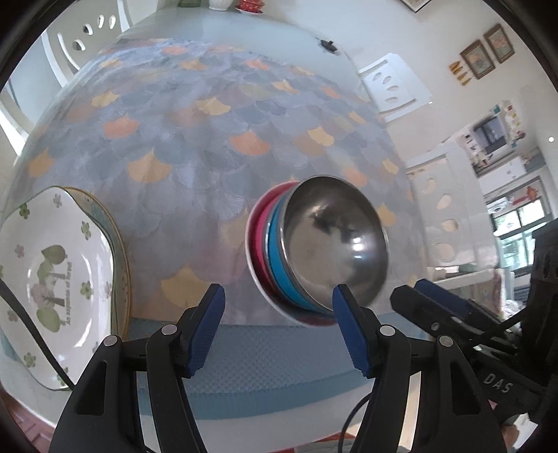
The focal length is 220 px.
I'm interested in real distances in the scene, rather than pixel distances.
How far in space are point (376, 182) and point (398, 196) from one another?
0.227 feet

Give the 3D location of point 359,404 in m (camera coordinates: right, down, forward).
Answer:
(0.125, 0.262, 0.229)

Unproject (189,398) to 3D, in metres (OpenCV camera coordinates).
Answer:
(-0.091, 0.174, 0.161)

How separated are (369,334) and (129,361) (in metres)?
0.096

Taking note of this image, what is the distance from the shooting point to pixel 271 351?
0.695 ft

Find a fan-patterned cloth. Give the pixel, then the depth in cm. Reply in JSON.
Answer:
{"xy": [209, 139], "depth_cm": 25.7}

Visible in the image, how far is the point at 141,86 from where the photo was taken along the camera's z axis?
0.777 feet

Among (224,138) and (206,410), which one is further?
(224,138)

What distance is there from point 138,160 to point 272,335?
260 millimetres

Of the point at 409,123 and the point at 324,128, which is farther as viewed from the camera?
the point at 409,123

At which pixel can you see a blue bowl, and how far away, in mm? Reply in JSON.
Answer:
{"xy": [276, 254], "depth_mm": 148}

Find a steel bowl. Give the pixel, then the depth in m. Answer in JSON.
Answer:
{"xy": [335, 244], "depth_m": 0.187}

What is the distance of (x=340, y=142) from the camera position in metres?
0.365

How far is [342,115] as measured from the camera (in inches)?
16.09

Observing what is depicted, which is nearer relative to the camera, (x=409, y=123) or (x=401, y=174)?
(x=401, y=174)

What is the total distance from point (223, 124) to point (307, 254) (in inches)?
8.79

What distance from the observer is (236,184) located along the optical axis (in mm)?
254

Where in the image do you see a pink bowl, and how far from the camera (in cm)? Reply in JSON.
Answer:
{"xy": [260, 230], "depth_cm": 17.5}

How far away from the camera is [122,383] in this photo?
45mm

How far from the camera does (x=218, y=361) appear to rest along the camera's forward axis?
7.35 inches

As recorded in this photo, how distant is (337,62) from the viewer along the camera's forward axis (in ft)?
1.840

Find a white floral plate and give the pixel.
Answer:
(52, 279)
